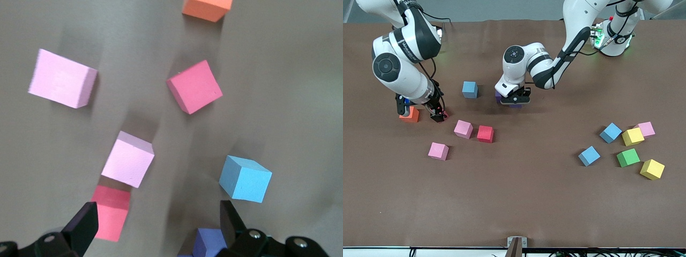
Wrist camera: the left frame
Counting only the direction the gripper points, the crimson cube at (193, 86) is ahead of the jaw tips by 5.9 inches.
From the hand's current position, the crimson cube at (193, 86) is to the right.
